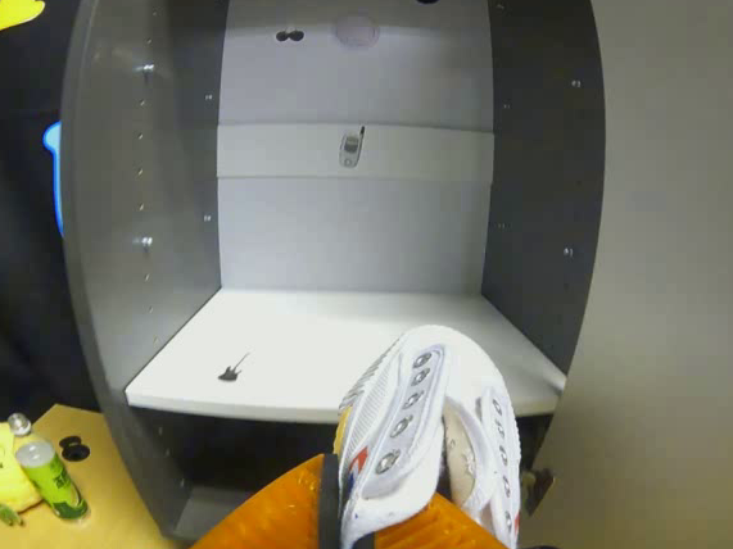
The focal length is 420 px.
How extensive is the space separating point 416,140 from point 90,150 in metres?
0.38

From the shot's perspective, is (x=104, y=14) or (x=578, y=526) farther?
(x=578, y=526)

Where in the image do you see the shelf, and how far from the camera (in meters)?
(274, 364), 0.337 meters

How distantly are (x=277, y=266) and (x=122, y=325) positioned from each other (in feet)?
0.93

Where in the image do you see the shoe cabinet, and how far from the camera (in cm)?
(134, 186), 29.0 cm

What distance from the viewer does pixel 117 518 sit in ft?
1.34

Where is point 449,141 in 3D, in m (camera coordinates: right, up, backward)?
(0.107, 0.193, -0.504)

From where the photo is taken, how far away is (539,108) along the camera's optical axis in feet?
1.21

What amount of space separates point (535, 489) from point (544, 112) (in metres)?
0.40

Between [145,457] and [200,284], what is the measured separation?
9.61 inches

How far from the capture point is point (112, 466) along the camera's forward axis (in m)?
0.52

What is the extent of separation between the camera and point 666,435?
0.560 ft

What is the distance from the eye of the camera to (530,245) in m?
0.42

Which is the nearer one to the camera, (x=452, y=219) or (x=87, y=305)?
(x=87, y=305)

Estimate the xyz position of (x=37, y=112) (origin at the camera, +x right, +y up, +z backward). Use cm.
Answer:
(-57.0, 33.2, -51.7)

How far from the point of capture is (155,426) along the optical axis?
317 millimetres

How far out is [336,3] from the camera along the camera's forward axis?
43.8 centimetres

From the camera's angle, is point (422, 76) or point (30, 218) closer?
point (422, 76)

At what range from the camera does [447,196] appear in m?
0.53

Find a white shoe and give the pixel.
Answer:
(420, 417)
